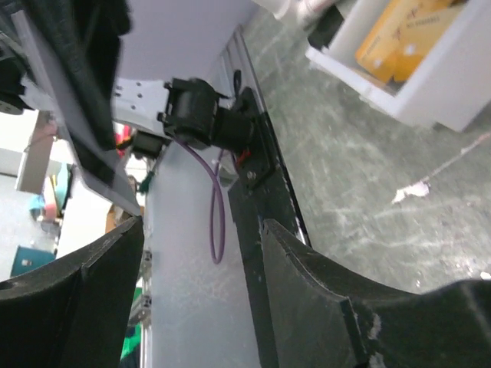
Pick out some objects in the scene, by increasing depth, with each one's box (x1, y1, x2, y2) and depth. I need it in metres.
1. yellow package: [394, 5, 463, 82]; 0.281 m
2. yellow package: [355, 0, 455, 83]; 0.318 m

